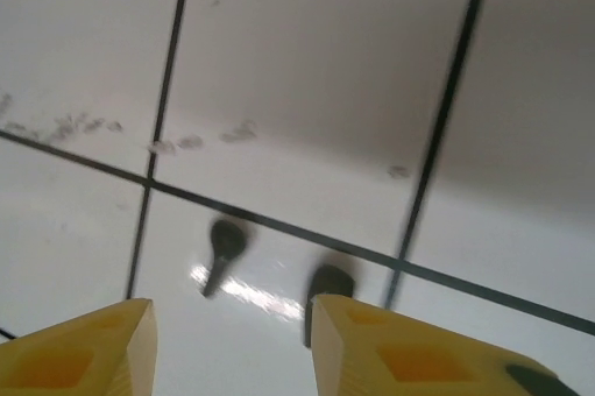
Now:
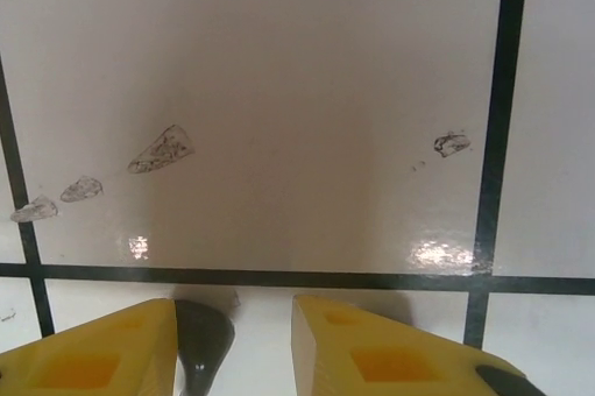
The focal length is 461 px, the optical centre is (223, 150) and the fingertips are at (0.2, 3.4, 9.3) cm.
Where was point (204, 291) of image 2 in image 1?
[237, 220]
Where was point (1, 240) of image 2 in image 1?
[136, 159]
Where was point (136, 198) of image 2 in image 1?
[219, 157]
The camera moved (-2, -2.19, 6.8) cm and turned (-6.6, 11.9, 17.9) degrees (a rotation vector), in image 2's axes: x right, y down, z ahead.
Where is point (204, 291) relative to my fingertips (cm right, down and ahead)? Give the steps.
Match in image 1: (237, 220)
Lens distortion: small
Without the rotation = (237, 220) rotated by (6.6, -11.9, -17.9) degrees = (155, 175)
Shift in y = 175 - 291 = -116 px
Pixels from centre = 175 - 150 = 25 px
Depth = (focal length * move down - pixels from centre * move ahead) / shift = (461 * (-2.19) - 25 * 6.8) / (-116) = (-1009.59 - 170) / (-116) = -1179.59 / (-116) = 10.2 cm
Right of the camera = (x - centre x) * depth / focal length = (204 - 223) * 10.2 / 461 = -0.4 cm
Down from the camera = (y - centre y) * depth / focal length = (291 - 150) * 10.2 / 461 = 3.1 cm
From the fingertips = (right, down, depth) - fingertips = (-0.4, 3.1, 10.2) - (0.2, 3.4, 9.3) = (-0.6, -0.3, 0.9) cm
If I closed now, would that point be between the fingertips? maybe
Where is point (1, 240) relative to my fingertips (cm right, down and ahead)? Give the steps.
Match in image 1: (136, 159)
Lens distortion: small
Without the rotation = (136, 159) rotated by (6.6, -11.9, -17.9) degrees = (32, 149)
Shift in y = 149 - 240 = -91 px
Pixels from centre = 149 - 150 = -1 px
Depth = (focal length * move down - pixels from centre * move ahead) / shift = (461 * (-2.19) - (-1) * 6.8) / (-91) = (-1009.59 - (-6.8)) / (-91) = -1002.79 / (-91) = 11.0 cm
Right of the camera = (x - centre x) * depth / focal length = (1 - 223) * 11.0 / 461 = -5.3 cm
Down from the camera = (y - centre y) * depth / focal length = (240 - 150) * 11.0 / 461 = 2.1 cm
From the fingertips = (right, down, depth) - fingertips = (-5.3, 2.1, 11.0) - (0.2, 3.4, 9.3) = (-5.5, -1.3, 1.7) cm
If I closed now, would that point be between the fingertips? no
